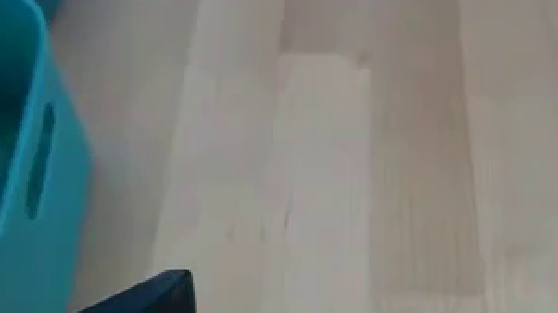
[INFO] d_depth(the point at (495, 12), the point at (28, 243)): 4.5 in
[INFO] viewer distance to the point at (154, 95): 12.2 in
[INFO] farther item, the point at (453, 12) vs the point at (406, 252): the point at (453, 12)
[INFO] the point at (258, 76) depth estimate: 12.2 in
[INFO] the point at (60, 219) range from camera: 9.3 in
